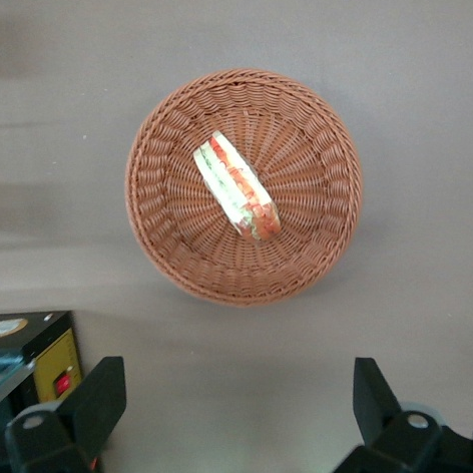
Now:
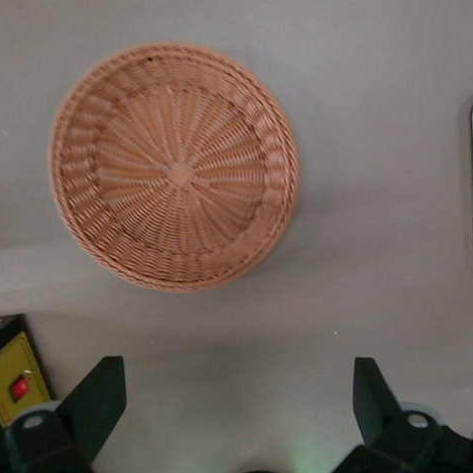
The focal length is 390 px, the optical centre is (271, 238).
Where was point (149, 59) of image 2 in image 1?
[235, 83]
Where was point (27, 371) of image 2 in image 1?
[70, 367]
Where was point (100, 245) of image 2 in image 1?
[161, 251]
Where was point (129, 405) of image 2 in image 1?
[160, 413]
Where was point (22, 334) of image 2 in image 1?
[69, 330]
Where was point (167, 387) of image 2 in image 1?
[200, 399]
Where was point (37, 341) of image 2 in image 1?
[80, 339]
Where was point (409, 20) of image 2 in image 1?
out of view
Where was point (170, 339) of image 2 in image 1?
[210, 351]
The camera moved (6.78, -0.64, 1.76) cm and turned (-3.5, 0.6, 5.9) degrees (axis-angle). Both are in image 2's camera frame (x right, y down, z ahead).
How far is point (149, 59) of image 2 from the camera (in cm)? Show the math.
In image 1: (235, 83)
Lens distortion: small
Without the rotation = (235, 83) rotated by (3.5, -0.6, -5.9) degrees = (212, 59)
Disparity in x = 212 - 149 = 63 px
Pixels from centre = 212 - 271 = -59 px
Depth = (focal length · move right - pixels from centre · move ahead) / disparity = (390 · 6.78 - (-59) · 1.76) / 63 = (2644.2 - (-103.84)) / 63 = 2748.04 / 63 = 43.6 cm
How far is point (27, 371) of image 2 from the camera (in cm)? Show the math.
In image 1: (70, 367)
Lens distortion: small
Without the rotation = (70, 367) rotated by (3.5, -0.6, -5.9) degrees = (82, 361)
Disparity in x = 82 - 27 = 55 px
Pixels from centre = 82 - 271 = -189 px
Depth = (focal length · move right - pixels from centre · move ahead) / disparity = (390 · 6.78 - (-189) · 1.76) / 55 = (2644.2 - (-332.64)) / 55 = 2976.84 / 55 = 54.1 cm
